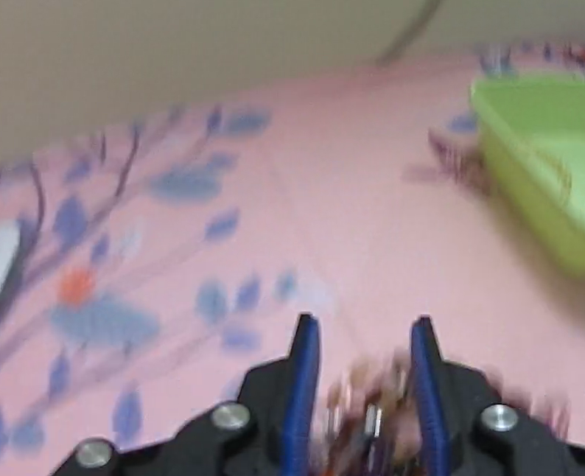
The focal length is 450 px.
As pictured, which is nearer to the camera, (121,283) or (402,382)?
(402,382)

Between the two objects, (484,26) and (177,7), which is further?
(484,26)

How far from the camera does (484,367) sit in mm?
205

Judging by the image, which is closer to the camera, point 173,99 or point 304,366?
point 304,366

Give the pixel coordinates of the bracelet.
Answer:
(559, 166)

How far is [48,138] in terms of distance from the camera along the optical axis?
1.006 feet

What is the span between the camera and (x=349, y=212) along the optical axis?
279mm

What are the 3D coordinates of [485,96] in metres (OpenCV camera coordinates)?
(0.138, -0.103, 0.296)

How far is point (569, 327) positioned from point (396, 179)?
0.489ft

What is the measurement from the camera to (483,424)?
7.0 centimetres

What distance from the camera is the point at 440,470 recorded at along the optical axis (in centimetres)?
6.6

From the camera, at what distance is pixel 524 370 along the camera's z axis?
203mm

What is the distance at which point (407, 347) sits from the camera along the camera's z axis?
0.216 meters

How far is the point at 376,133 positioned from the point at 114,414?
0.857 feet

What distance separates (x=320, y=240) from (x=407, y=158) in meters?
0.102

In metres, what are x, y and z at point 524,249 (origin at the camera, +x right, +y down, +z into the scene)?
(0.144, 0.008, 0.256)

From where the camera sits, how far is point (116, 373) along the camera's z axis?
0.678 ft

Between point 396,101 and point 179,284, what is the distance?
9.38 inches
